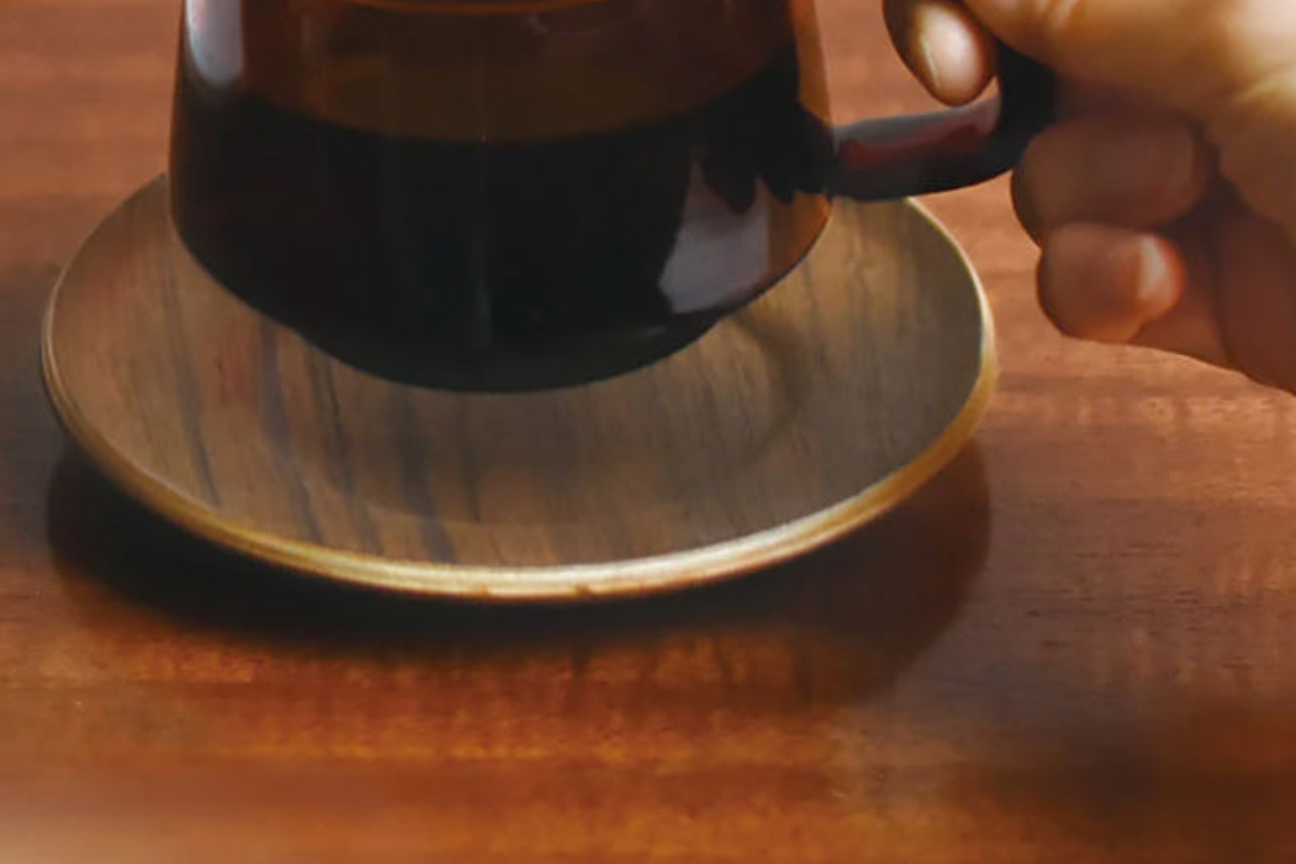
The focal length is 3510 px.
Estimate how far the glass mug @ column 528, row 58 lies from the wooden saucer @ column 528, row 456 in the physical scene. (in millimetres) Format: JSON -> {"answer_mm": 72}
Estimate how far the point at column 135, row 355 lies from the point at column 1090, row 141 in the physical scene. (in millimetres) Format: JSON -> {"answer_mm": 146}
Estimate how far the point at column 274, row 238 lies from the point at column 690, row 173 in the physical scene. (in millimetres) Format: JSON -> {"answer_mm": 56}
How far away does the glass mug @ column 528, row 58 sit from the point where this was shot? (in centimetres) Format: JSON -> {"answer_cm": 45.2}
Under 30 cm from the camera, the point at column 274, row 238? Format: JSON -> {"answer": false}
